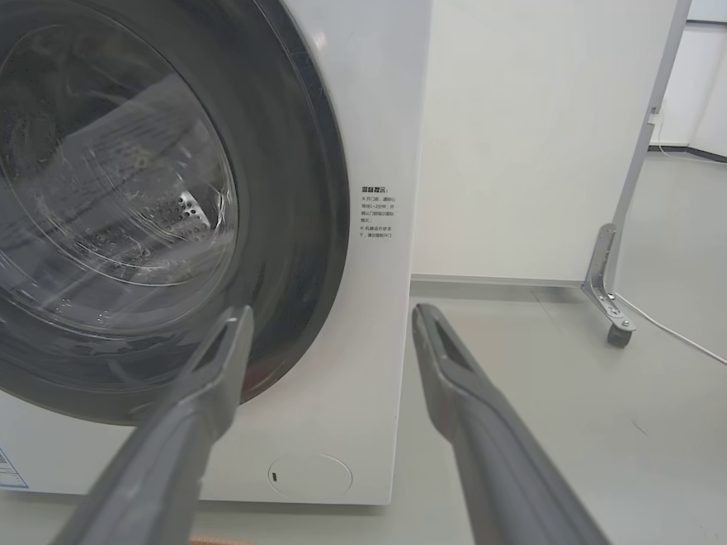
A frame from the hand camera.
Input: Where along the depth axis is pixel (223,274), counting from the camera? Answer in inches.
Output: 14.9 in
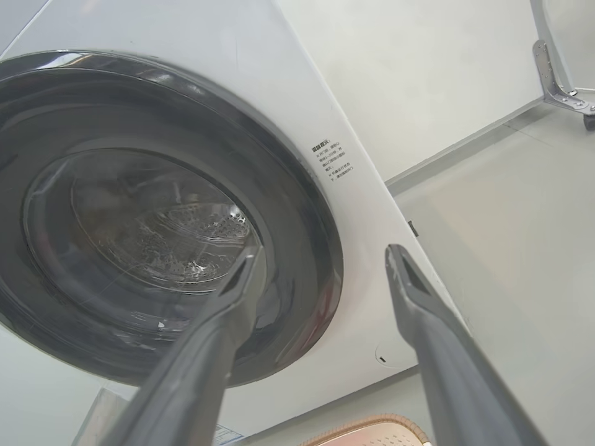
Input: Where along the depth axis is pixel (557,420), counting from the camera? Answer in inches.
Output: 14.6 in
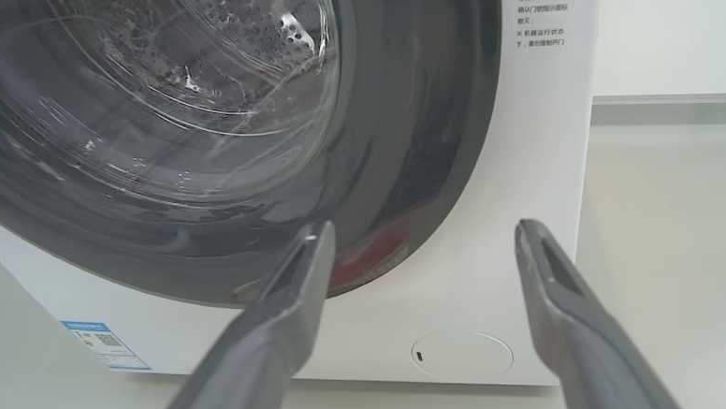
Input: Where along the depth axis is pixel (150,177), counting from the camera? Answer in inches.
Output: 15.8 in
